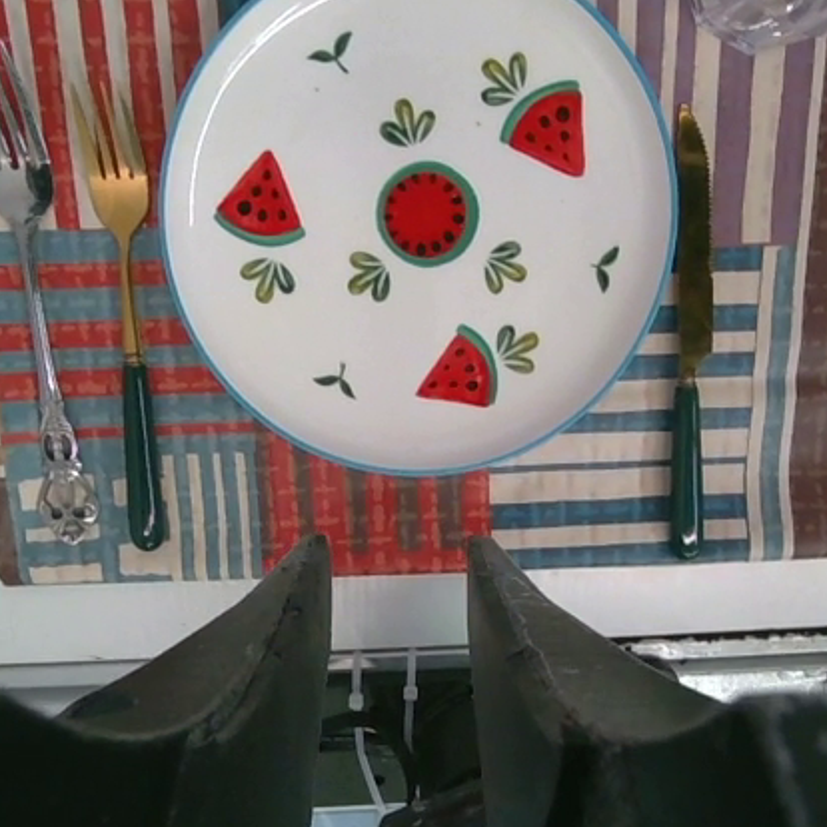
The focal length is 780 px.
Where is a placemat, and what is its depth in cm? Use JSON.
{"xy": [798, 116], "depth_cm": 32.6}
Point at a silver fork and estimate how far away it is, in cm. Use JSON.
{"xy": [16, 180], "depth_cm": 31.4}
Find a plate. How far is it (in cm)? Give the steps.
Location: (422, 184)
Endpoints: (162, 225), (674, 225)
Apparent size = 674 - 162 = 512 px
Actual size: about 20.6 cm
Distance from the camera = focal length * actual size / apparent size = 780 * 20.6 / 512 = 31.4 cm
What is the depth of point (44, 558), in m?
0.353
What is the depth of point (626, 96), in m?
0.307
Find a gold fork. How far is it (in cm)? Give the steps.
Location: (110, 144)
Endpoints: (102, 88), (163, 539)
Apparent size = sqrt((163 - 102)^2 + (539 - 88)^2) = 455 px
Actual size: about 19.1 cm
Distance from the camera = focal length * actual size / apparent size = 780 * 19.1 / 455 = 32.7 cm
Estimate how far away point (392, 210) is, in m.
0.322
